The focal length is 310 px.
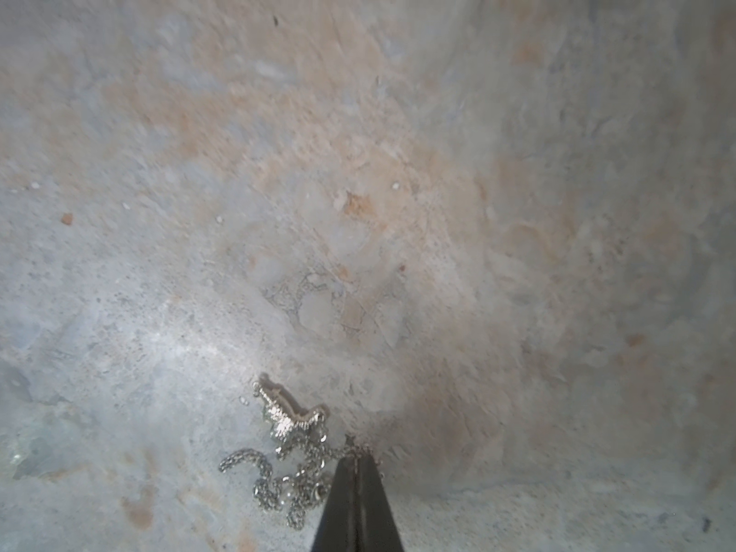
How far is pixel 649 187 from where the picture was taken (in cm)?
9.6

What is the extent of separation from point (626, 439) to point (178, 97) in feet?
0.565

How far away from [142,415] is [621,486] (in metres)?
0.163

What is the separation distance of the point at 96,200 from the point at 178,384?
6.0 cm

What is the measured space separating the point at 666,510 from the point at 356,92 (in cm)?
16.3

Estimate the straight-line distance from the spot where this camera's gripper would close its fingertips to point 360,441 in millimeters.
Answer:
10

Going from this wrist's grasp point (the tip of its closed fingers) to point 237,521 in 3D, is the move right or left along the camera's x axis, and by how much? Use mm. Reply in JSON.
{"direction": "left", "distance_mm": 42}

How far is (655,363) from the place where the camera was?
101 millimetres

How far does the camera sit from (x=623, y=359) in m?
0.101

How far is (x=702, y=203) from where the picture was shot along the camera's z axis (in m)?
0.097

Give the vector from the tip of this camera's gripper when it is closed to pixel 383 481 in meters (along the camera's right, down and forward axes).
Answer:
(0.009, 0.010, 0.010)

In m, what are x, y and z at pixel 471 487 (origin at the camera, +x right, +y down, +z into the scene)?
(0.035, 0.067, 0.104)

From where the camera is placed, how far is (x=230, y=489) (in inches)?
4.02

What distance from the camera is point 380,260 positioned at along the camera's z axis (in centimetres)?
9.6

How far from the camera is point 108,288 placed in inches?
3.76

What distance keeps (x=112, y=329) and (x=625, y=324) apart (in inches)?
6.45

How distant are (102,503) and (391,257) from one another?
5.13 inches

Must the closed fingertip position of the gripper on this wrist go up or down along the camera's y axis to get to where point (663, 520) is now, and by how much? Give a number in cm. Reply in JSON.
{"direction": "down", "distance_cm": 2.2}

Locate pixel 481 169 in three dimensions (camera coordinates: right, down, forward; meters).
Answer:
(0.033, -0.029, 0.095)

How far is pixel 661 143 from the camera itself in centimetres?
9.5

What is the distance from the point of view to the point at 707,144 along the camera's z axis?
0.314ft

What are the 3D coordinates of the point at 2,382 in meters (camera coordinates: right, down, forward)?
(-0.125, 0.034, 0.098)
